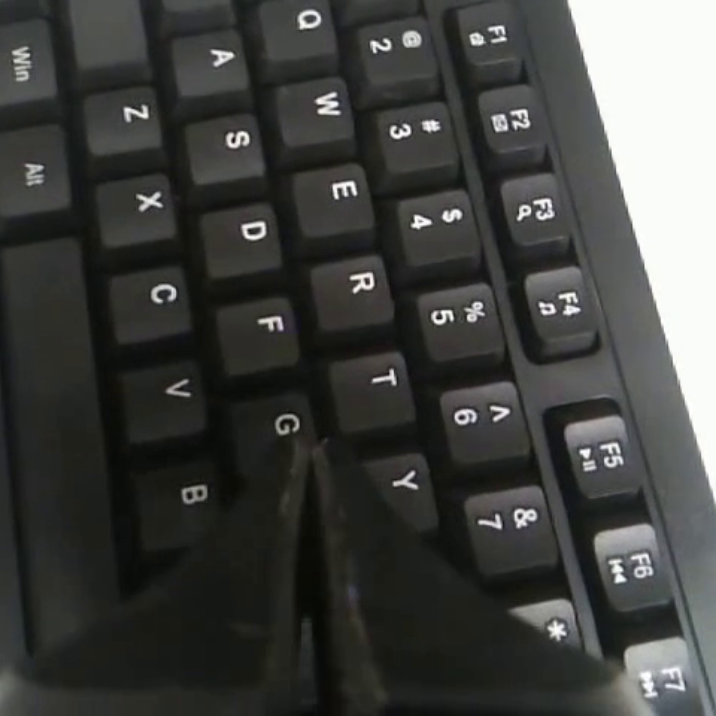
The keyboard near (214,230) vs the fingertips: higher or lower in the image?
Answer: higher
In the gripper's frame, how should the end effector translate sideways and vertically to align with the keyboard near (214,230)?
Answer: 0.018m to the left, 0.042m up
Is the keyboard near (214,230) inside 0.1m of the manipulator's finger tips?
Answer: yep
